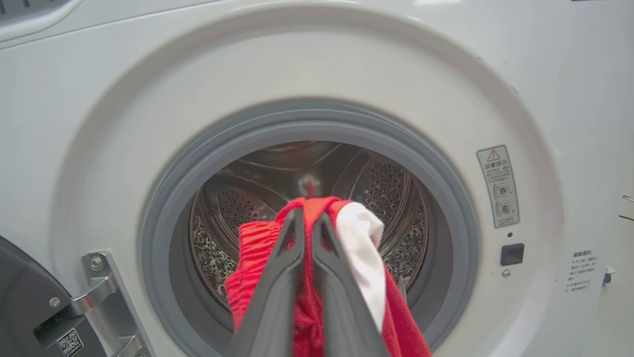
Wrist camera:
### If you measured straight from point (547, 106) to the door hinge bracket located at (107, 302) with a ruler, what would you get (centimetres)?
40.6 centimetres

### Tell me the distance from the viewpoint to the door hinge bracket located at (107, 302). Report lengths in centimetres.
23.1 centimetres

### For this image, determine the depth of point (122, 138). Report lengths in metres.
0.193 metres

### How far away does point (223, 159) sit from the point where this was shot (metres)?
0.201 metres

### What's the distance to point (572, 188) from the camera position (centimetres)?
20.1 centimetres

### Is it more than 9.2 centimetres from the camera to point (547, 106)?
yes

